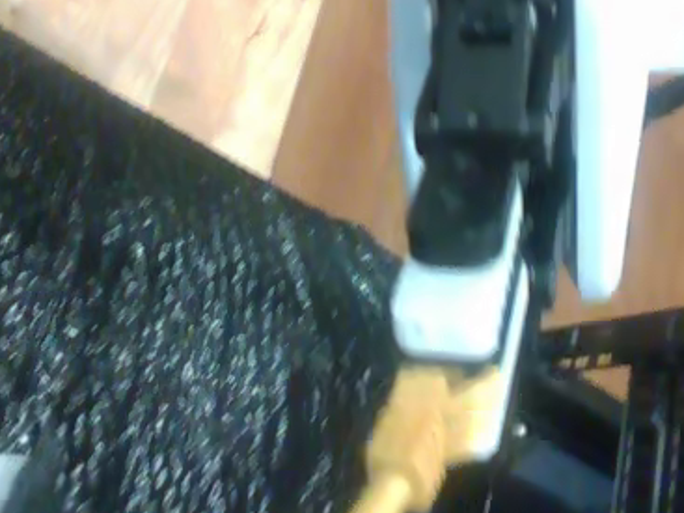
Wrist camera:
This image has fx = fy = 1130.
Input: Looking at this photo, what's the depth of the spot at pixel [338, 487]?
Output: Maybe 57.4 cm.
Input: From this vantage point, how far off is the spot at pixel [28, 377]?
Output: The camera is 48.5 cm from the spot at pixel [28, 377].
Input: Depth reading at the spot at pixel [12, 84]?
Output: The spot at pixel [12, 84] sits about 49.0 cm away.
